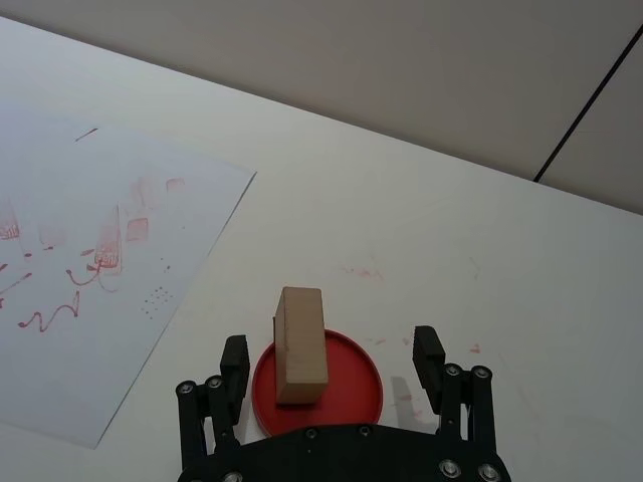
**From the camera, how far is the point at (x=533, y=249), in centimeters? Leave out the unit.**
29.2

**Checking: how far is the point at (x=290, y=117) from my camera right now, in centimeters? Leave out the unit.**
32.0

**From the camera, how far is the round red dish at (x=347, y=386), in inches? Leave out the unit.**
8.2

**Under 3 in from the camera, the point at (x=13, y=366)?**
Nope.

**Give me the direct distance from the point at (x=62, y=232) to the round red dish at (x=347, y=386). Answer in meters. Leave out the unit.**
0.186

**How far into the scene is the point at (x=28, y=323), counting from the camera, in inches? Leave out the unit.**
7.9

